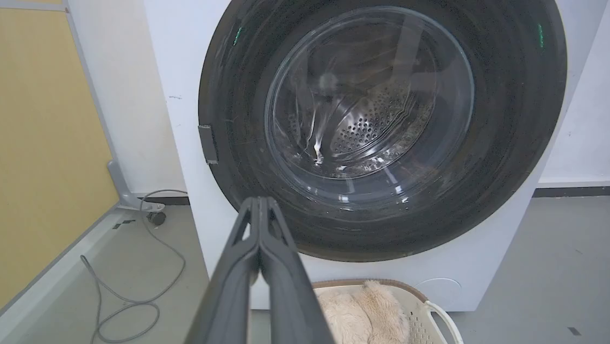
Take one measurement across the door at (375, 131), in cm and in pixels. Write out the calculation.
True span ≈ 48.5 cm
Opposite edges: (200, 131), (553, 131)
Span in the image = 553 − 200 = 353 px
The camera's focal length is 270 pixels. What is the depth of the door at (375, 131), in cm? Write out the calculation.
Depth = focal length × true span / span in the image = 270 × 48.5 / 353 = 37.1 cm
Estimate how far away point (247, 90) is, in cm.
38.6
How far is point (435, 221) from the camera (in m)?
0.438
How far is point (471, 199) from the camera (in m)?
0.411
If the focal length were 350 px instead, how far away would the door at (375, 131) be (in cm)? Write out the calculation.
Depth = focal length × true span / span in the image = 350 × 48.5 / 353 = 48.1 cm
